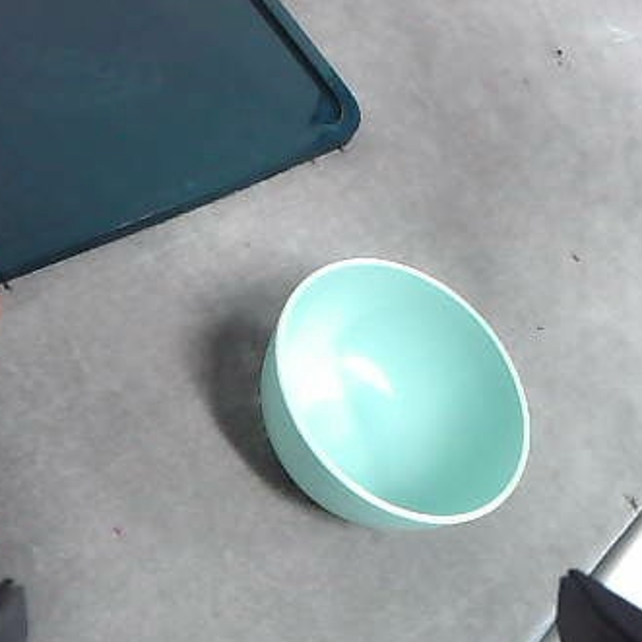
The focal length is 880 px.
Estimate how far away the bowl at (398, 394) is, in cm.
39.3
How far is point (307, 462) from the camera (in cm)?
33.4
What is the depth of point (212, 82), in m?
0.461
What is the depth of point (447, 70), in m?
0.572
